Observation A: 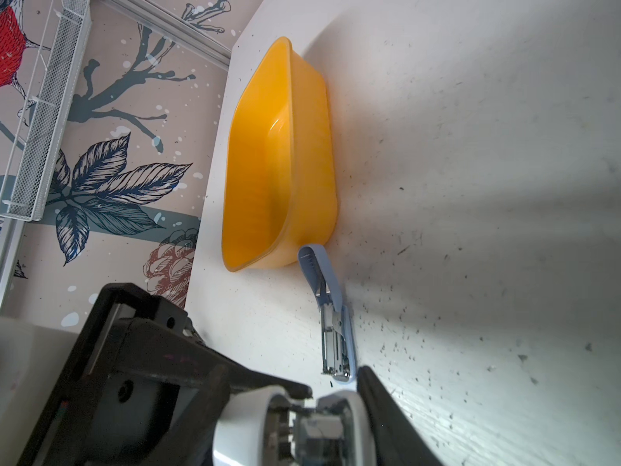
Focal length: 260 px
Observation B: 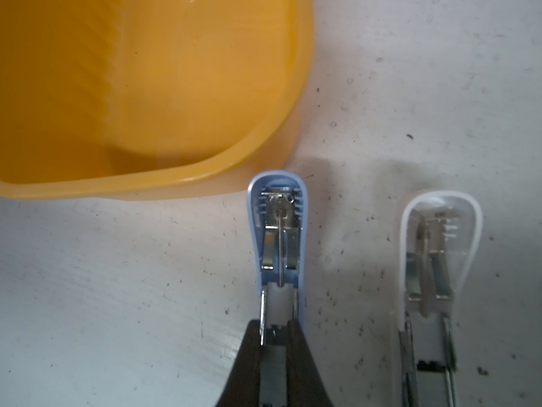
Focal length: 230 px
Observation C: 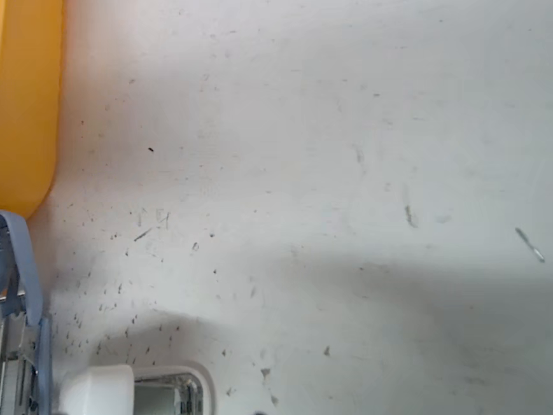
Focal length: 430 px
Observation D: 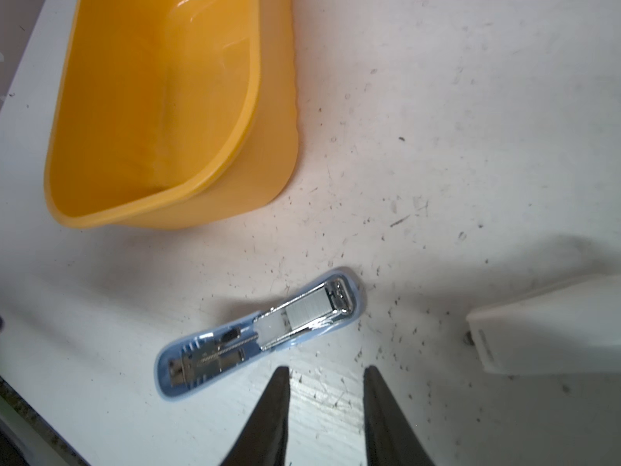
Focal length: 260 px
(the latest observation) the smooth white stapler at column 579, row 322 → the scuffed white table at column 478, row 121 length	0.100 m.
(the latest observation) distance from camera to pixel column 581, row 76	0.119 m.
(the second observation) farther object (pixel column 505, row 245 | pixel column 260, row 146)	Pixel column 505, row 245.
